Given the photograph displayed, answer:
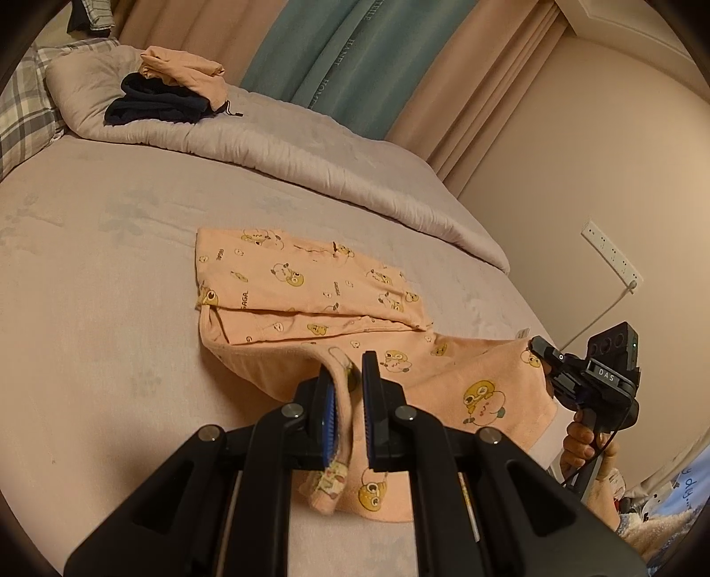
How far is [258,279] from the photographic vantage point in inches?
12.68

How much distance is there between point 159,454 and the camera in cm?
13.7

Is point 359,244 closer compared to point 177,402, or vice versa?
point 177,402

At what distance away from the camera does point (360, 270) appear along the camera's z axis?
456 millimetres

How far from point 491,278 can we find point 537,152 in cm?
102.0

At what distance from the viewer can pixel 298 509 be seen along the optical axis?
0.521 feet

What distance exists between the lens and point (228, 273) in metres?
0.290

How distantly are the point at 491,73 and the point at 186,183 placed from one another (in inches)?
66.38

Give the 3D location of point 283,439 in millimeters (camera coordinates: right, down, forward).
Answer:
(-20, 41, 65)

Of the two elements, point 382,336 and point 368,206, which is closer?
point 382,336

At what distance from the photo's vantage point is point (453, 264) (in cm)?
73.4

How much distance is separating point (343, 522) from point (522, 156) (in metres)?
1.789

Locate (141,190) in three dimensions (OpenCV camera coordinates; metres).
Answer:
(-0.349, -0.162, 0.318)

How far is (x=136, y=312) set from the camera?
205 mm

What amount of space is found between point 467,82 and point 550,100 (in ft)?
1.865

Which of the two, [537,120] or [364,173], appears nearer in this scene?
[364,173]

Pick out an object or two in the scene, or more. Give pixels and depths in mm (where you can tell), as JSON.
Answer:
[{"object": "rolled duvet", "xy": [311, 156], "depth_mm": 584}, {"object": "socket", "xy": [613, 262]}, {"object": "bed", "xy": [89, 311]}]

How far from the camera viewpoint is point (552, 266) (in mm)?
1093
